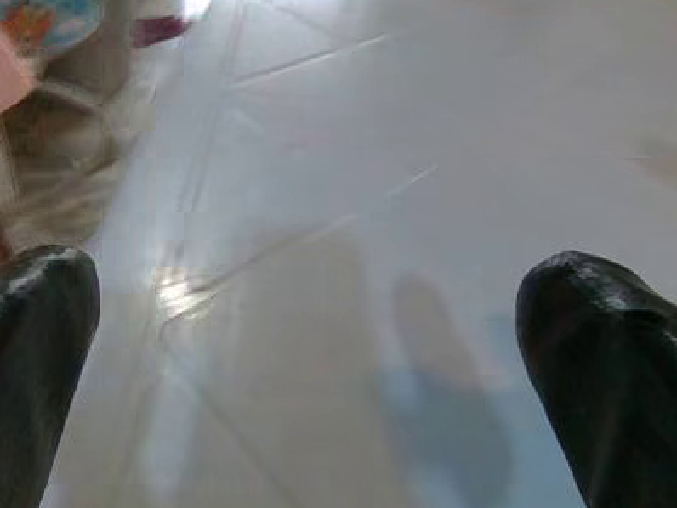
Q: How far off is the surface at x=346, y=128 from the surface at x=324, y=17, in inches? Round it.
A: About 6in.
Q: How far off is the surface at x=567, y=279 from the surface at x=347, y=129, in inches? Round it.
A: About 10in.
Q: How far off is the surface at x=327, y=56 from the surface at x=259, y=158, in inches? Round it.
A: About 5in.
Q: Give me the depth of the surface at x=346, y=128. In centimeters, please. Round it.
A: About 34cm.
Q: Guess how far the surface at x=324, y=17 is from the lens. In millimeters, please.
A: About 457mm.
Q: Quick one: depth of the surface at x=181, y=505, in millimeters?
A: About 166mm.
